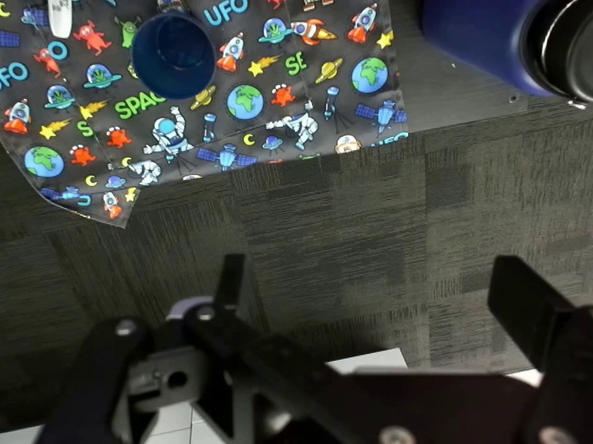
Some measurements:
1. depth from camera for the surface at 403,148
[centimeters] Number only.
143.1
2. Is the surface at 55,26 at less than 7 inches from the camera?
No
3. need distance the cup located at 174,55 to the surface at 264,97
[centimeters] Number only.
10.6
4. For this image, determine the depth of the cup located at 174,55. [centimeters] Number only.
47.8
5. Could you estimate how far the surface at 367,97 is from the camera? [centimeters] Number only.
53.1
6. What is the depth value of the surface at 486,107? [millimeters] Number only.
562
